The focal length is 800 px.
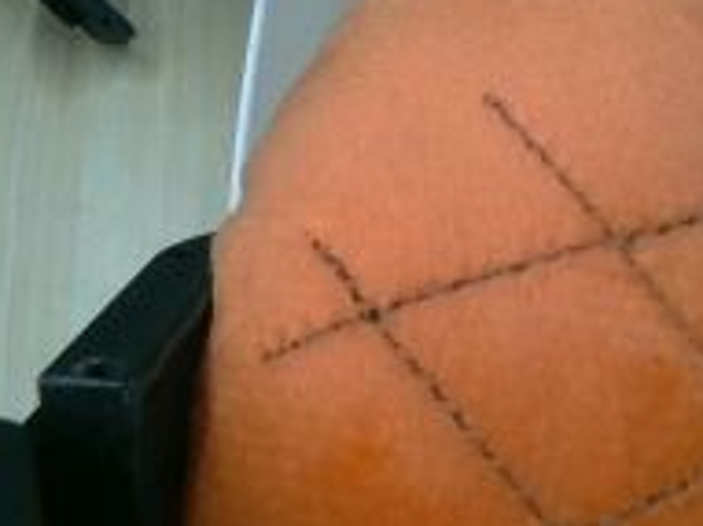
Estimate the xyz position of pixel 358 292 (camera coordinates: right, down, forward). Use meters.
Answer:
(0.001, 0.002, 0.068)

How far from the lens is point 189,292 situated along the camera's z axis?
8.2 centimetres

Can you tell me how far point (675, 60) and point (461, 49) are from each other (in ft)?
0.065

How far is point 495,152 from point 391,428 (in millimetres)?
25

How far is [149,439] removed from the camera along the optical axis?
70mm

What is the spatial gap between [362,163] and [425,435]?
2.4cm

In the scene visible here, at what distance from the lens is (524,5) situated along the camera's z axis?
2.88 inches

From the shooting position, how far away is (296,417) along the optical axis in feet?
0.226

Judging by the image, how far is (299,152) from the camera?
0.076 metres

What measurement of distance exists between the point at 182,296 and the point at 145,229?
236mm

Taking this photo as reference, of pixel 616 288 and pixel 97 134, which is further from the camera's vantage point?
pixel 97 134

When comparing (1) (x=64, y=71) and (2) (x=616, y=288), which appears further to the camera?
(1) (x=64, y=71)

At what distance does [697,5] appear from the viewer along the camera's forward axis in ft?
0.242

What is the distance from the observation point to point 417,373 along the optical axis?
0.066m

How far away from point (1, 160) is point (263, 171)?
0.279 meters

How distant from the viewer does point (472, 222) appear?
0.221 feet

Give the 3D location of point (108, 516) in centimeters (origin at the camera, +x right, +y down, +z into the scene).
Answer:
(-2.0, 2.1, 7.1)

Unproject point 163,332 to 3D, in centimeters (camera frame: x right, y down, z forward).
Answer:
(-1.7, 0.6, 7.5)

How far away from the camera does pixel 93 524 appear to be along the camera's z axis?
72mm

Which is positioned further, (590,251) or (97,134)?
(97,134)
